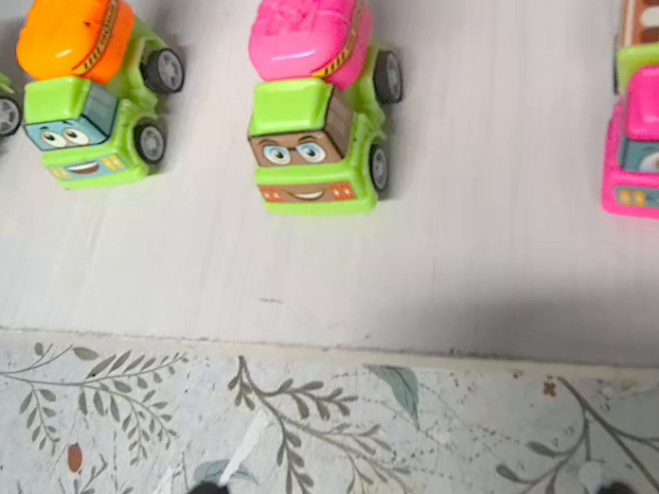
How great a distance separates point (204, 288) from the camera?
0.171 meters

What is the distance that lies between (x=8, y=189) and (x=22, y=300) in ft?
0.128

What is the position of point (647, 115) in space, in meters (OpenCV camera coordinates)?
(0.056, -0.022, 0.105)

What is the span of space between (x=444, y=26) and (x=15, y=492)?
0.719 ft

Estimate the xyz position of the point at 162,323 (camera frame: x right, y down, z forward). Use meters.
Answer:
(-0.041, 0.017, 0.173)

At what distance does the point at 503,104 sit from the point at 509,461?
9.8cm

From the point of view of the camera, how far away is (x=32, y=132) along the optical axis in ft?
0.577

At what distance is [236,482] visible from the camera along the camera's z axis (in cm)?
22.4

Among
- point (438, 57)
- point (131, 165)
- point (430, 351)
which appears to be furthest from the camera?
point (131, 165)

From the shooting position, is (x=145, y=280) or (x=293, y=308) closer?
(x=293, y=308)

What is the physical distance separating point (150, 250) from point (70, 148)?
33 mm

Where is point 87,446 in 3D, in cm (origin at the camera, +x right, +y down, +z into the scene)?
(-8.4, 6.4, 25.4)

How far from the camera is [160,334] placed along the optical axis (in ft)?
0.566

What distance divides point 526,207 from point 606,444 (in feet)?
0.256

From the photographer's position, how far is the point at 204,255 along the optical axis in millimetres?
174

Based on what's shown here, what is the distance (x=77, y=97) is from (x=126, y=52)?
0.75 inches

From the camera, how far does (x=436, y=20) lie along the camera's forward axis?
0.165 meters

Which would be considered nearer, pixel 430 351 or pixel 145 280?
pixel 430 351

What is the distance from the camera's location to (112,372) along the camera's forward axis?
26.0 cm

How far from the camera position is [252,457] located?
224 millimetres

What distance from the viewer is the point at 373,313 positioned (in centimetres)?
14.8

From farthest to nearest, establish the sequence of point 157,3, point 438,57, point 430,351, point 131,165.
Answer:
point 157,3 → point 131,165 → point 438,57 → point 430,351

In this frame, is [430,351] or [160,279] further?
[160,279]
